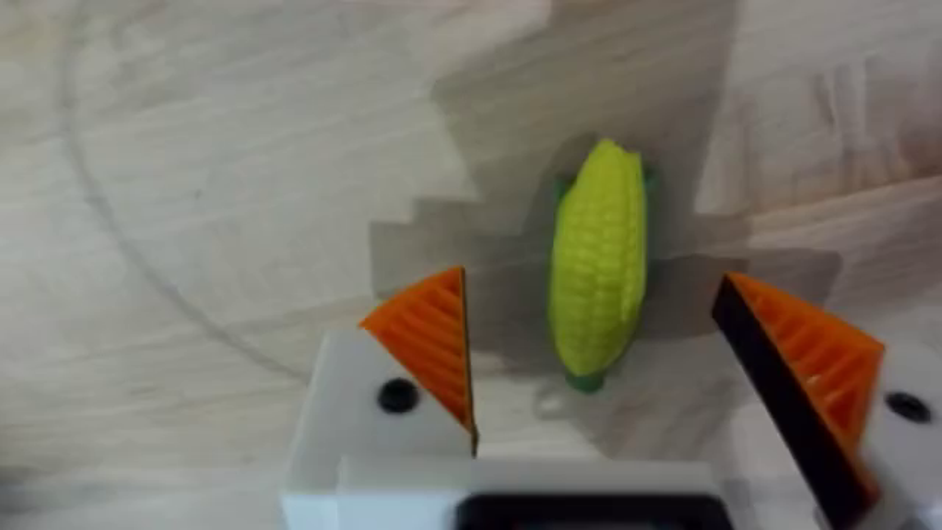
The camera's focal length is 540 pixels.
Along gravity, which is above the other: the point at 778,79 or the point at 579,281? point at 579,281
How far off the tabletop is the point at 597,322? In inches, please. 1.2
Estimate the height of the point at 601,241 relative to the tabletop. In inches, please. 1.1
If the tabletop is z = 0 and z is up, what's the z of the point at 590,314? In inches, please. 1.2
